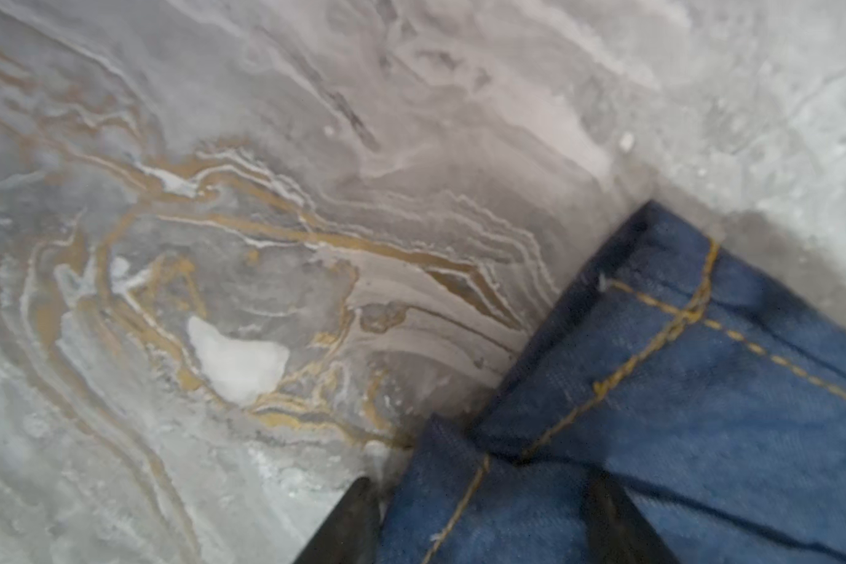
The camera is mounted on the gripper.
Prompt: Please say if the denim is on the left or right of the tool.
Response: Right.

